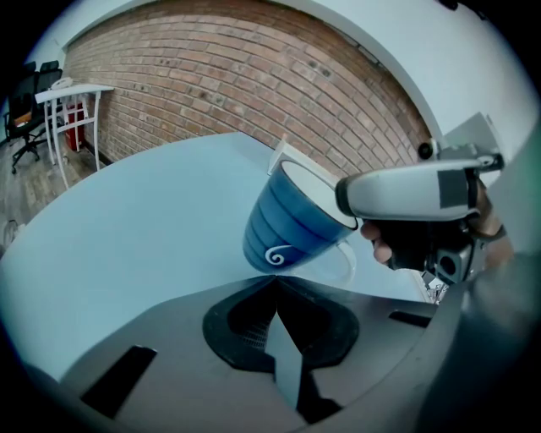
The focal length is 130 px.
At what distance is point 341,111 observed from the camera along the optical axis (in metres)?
0.433

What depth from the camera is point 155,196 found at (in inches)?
4.33

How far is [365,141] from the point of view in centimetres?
49.0

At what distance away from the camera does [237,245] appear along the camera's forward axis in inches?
5.05

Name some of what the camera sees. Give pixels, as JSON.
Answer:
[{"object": "cup", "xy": [283, 223]}]

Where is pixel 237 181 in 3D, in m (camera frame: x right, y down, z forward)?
(-0.061, -0.059, 0.216)

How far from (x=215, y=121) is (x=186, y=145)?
441 millimetres

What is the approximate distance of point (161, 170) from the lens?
0.136m

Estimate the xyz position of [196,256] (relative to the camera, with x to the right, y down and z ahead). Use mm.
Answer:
(-66, 36, 98)

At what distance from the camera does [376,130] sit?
0.448 meters

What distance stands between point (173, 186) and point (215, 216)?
68 millimetres

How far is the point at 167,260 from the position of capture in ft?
0.267

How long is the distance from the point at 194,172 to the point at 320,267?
23.4cm

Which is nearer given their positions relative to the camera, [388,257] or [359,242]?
[388,257]

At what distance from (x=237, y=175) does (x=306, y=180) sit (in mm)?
151

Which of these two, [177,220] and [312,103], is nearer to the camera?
[177,220]

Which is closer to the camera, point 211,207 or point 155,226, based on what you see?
point 155,226

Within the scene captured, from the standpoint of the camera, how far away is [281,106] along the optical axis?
454 millimetres
